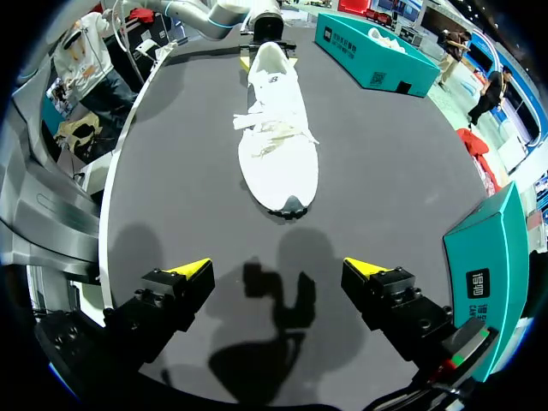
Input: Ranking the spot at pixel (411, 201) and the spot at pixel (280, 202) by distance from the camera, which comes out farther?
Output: the spot at pixel (411, 201)
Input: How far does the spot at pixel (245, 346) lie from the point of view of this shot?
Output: 0.17 m
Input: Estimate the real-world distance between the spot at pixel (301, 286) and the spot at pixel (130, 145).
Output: 0.45 m
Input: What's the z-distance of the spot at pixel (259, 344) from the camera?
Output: 0.18 m
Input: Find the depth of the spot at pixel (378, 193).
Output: 0.26 m
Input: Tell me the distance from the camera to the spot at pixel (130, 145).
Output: 0.30 m
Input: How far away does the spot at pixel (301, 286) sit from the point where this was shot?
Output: 0.21 m
